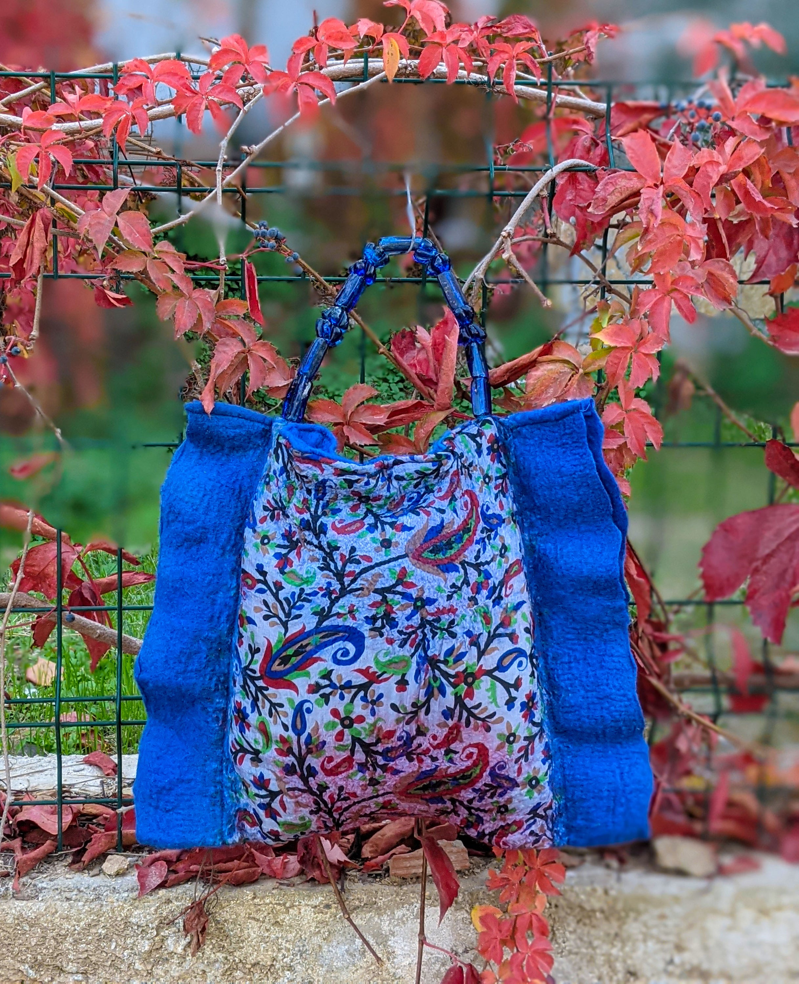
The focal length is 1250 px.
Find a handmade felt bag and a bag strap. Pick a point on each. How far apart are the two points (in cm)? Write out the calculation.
Handmade felt bag: pixel (390, 627), depth ≈ 89.7 cm
Bag strap: pixel (351, 297), depth ≈ 96.8 cm
Gap across the image ≈ 24.8 cm
Depth gap = 96.8 - 89.7 = 7.1 cm
Straight-line distance = √(gap across the image² + depth gap²) = √(24.8² + 7.1²) = 25.8 cm
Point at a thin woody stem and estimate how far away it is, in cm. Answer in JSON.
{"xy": [515, 220], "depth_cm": 101.0}
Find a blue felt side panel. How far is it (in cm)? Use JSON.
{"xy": [197, 628], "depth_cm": 93.8}
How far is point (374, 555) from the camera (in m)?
0.901
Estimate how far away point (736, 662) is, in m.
1.024
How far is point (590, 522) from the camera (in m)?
0.924
